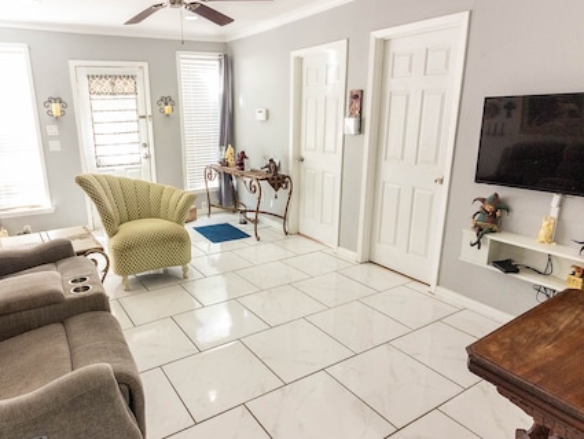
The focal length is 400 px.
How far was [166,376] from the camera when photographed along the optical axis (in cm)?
232

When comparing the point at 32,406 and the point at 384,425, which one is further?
the point at 384,425

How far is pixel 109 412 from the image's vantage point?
1344mm

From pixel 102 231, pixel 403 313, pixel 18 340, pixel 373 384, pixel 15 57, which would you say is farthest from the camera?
pixel 102 231

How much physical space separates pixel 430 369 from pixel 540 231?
3.82 ft

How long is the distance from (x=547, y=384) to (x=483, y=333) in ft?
5.89

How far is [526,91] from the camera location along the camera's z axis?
2.79m

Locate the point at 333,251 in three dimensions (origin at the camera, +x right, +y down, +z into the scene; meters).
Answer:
(0.45, 0.36, 4.60)

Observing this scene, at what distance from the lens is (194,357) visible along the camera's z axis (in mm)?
2526

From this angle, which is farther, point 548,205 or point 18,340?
point 548,205

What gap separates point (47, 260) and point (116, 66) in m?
3.26

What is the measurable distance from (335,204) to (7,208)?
3982 millimetres

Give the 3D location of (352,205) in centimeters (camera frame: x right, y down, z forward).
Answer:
(61, -14, 427)

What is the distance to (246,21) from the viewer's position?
4.92m

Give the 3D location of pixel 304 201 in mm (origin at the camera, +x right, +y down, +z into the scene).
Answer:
(131, -221, 5071)

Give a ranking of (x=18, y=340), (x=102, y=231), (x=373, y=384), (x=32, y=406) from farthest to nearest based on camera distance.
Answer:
1. (x=102, y=231)
2. (x=373, y=384)
3. (x=18, y=340)
4. (x=32, y=406)

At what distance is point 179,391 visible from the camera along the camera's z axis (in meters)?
2.20

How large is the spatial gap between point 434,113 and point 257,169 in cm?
263

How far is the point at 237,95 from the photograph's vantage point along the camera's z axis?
5.83 m

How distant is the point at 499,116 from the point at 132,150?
172 inches

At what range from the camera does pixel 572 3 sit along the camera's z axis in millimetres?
2537

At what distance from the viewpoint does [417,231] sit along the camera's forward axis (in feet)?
12.3

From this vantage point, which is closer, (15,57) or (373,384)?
(373,384)
